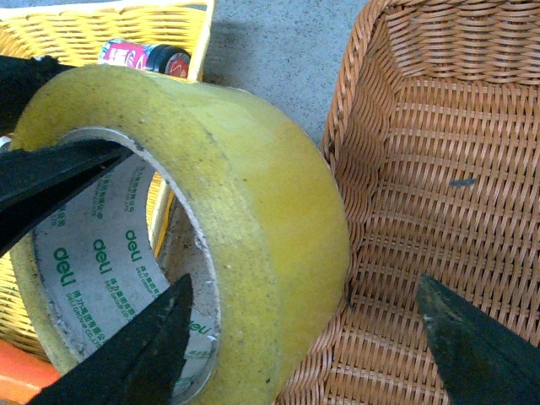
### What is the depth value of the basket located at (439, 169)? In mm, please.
244 mm

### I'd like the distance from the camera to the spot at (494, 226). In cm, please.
22.5 cm

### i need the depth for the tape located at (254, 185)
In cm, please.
7.5 cm

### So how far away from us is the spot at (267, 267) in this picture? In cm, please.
7.1 cm

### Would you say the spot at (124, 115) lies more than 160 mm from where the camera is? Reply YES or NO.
NO

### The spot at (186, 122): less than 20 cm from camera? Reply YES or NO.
YES

